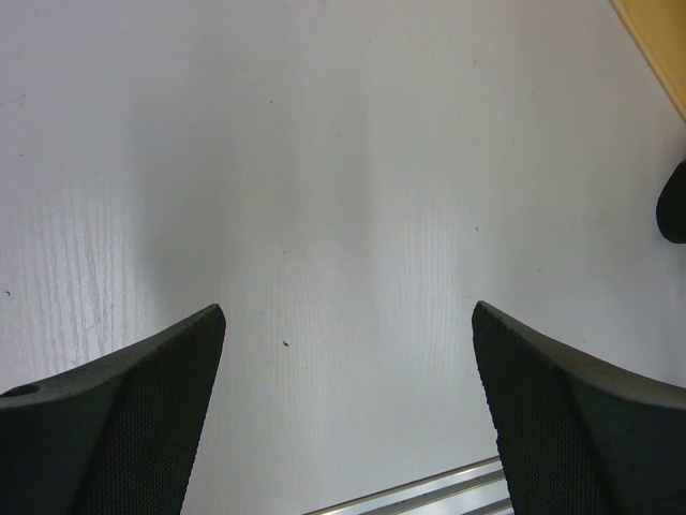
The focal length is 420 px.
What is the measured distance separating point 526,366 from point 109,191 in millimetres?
239

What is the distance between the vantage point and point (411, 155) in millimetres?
323

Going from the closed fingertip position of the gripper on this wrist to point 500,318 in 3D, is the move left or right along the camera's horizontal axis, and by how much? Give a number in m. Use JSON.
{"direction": "right", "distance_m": 0.047}

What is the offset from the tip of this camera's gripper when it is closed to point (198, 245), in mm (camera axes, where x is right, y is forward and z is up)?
(-93, 114, 27)

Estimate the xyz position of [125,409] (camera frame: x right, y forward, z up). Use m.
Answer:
(-0.046, 0.085, -0.031)

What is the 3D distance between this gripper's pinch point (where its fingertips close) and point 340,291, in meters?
0.157

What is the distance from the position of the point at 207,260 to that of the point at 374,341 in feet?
0.448

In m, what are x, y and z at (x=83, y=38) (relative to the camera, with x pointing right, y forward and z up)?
(-0.149, 0.232, 0.124)

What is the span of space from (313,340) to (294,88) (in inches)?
6.86

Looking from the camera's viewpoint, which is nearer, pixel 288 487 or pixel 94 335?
pixel 94 335

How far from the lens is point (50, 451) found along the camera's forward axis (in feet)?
0.211

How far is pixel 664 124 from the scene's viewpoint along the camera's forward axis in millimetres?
453

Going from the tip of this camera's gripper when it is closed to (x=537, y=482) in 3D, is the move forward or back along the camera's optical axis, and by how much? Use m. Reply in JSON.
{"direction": "back", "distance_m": 0.053}

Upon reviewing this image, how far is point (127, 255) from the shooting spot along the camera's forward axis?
248mm

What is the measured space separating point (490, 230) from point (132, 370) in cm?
32.2

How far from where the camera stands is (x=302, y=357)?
0.974 feet

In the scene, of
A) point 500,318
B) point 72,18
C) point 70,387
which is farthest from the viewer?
point 72,18

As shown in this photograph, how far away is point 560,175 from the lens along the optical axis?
0.391 metres

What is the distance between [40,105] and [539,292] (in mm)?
399

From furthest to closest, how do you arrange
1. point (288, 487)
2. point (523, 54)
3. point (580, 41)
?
point (580, 41)
point (523, 54)
point (288, 487)

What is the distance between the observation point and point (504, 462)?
0.118m

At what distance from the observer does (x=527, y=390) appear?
101 mm

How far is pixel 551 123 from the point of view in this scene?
383mm

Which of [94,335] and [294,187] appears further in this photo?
[294,187]

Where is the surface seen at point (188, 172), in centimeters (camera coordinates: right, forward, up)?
(-9.9, 25.9, 5.4)

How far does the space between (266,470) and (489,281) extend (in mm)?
231

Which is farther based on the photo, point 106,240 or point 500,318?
point 106,240
